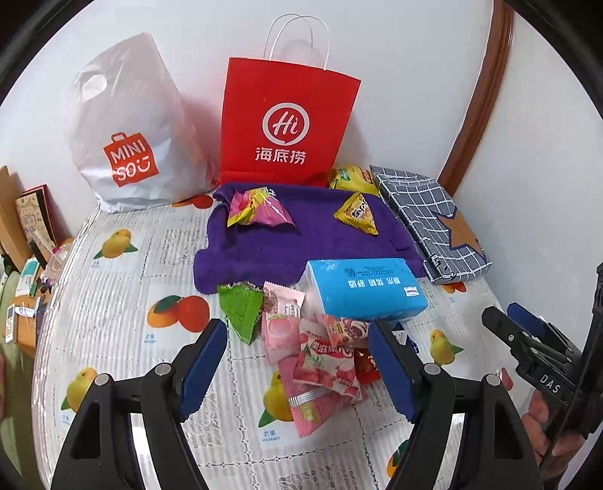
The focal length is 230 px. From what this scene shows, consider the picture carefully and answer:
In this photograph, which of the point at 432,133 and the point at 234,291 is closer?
the point at 234,291

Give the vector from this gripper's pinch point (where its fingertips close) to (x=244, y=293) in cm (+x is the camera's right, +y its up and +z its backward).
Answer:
(-5.3, 0.3, -9.9)

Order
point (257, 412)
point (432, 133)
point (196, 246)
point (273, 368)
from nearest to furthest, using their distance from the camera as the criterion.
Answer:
1. point (257, 412)
2. point (273, 368)
3. point (196, 246)
4. point (432, 133)

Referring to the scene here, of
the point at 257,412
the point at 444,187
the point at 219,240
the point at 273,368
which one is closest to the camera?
the point at 257,412

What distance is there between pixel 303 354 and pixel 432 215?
1.652 ft

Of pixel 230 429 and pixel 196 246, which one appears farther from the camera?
pixel 196 246

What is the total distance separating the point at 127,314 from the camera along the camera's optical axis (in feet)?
0.76

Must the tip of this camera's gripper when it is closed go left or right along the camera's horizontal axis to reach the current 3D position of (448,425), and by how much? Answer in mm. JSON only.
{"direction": "right", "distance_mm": 44}

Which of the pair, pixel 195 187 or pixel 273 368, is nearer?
pixel 273 368

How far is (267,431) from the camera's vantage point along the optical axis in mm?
184

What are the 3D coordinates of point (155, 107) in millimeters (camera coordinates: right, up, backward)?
(-203, 221, -230)

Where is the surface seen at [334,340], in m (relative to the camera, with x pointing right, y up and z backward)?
(0.034, -0.072, -0.204)

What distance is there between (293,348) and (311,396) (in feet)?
0.17

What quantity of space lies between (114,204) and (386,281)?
48.1 cm

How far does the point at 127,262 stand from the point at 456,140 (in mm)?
905

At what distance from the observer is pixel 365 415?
21.1 cm

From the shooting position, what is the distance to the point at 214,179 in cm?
45.0

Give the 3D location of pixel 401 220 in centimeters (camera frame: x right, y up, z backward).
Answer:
(22.1, 8.8, -45.4)

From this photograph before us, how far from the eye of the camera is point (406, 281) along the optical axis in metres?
0.29

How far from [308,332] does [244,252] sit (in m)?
0.16

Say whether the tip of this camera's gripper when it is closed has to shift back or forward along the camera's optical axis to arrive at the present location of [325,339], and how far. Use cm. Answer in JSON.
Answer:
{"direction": "forward", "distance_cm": 9.1}

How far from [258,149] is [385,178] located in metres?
0.31

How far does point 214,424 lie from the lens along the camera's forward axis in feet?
0.58

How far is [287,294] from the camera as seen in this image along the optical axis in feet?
0.94

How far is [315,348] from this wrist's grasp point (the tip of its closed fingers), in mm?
88

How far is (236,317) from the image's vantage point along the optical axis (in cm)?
23.6

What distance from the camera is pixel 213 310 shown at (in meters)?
0.27
